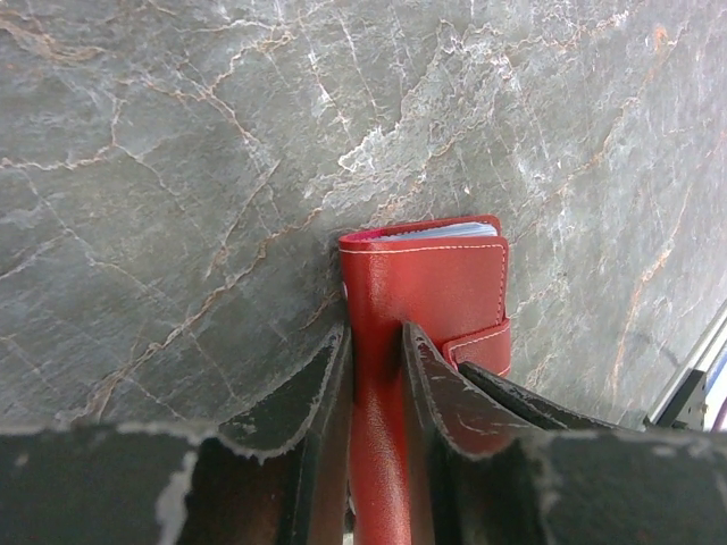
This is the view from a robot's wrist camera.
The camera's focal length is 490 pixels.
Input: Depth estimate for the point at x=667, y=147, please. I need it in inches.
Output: 12.8 in.
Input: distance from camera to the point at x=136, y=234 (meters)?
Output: Roughly 0.110 m.
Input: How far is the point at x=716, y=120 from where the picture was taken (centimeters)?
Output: Its depth is about 39.3 cm.
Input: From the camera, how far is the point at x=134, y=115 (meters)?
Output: Its depth is about 0.107 m.
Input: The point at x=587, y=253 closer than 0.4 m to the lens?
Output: Yes
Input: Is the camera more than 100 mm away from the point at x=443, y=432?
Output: No
